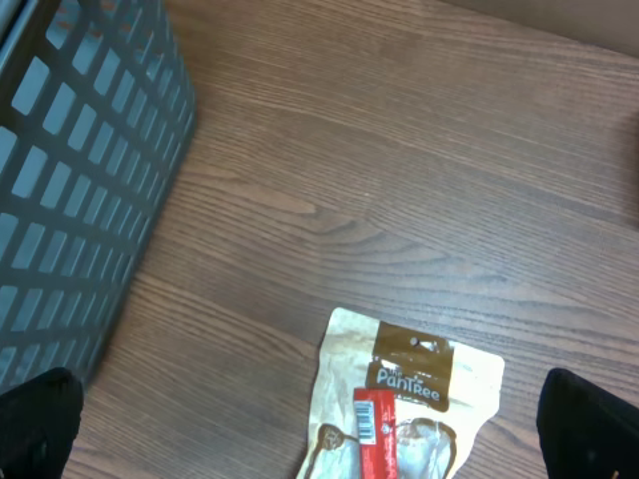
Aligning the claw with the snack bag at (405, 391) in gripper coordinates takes 8.5 centimetres to the right and 19.7 centimetres down.
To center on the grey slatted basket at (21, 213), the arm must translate left.
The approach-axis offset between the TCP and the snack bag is 19.5 centimetres.
